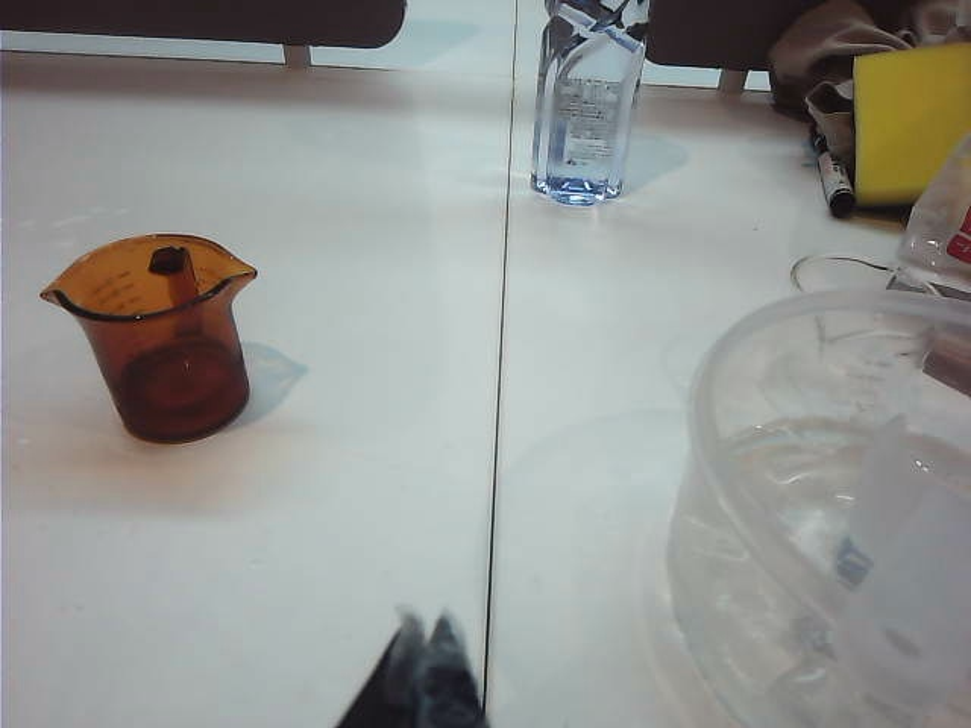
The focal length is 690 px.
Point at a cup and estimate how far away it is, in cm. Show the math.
Position in the image: (157, 342)
Opposite edges: (121, 240), (234, 418)
Size in the image = sqrt((234 - 121)^2 + (418 - 240)^2) = 211 px
Physical size: about 8.0 cm
Distance = focal length * physical size / size in the image = 690 * 8.0 / 211 = 26.2 cm
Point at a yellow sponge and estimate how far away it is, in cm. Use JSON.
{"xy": [909, 114], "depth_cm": 42.3}
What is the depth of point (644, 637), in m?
0.214
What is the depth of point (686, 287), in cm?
37.0
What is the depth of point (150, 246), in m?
0.270
